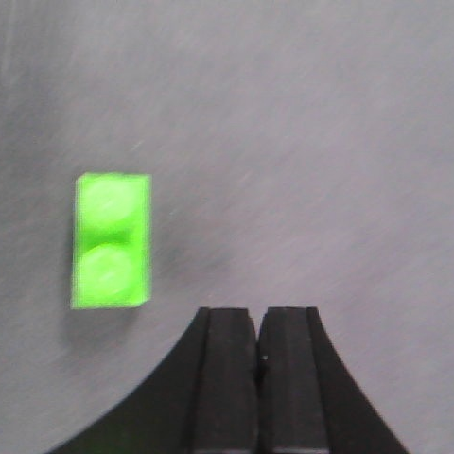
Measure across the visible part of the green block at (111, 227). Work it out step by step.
Real size ≈ 6.2 cm
Opposite edges: (111, 173), (111, 306)
Size in pixels = 306 − 173 = 133 px
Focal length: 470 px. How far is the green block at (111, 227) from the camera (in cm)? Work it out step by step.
Depth = focal length × real size / size in pixels = 470 × 6.2 / 133 = 21.9 cm
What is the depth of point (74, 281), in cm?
25.2
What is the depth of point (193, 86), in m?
0.275
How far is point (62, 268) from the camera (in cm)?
25.1
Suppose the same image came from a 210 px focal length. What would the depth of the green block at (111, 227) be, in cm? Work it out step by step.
Depth = focal length × real size / size in pixels = 210 × 6.2 / 133 = 9.8 cm
